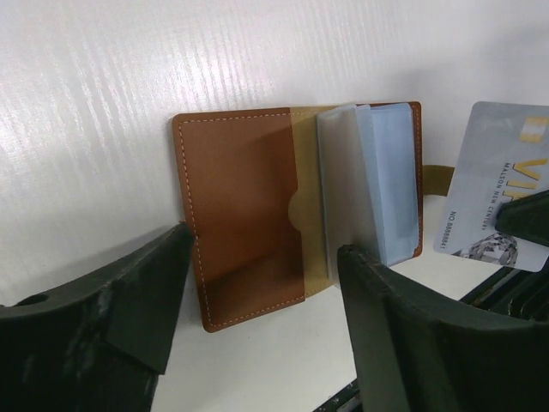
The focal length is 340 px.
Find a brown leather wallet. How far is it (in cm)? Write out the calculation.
Position in the image: (249, 162)
Endpoints: (251, 109), (263, 313)
Span in the image = sqrt((263 - 251)**2 + (313 - 109)**2) = 204 px
Physical span ~ 10.6 cm
Distance = focal length * physical span / span in the image = 340 * 10.6 / 204 = 17.7 cm
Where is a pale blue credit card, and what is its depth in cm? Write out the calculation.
Position in the image: (502, 167)
Endpoints: (489, 261), (521, 104)
Span in the image = sqrt((521 - 489)**2 + (261 - 104)**2) = 160 px
Physical span ~ 8.2 cm
Distance = focal length * physical span / span in the image = 340 * 8.2 / 160 = 17.4 cm
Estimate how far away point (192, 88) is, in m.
0.15
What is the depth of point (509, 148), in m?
0.15
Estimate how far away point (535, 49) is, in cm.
28.2
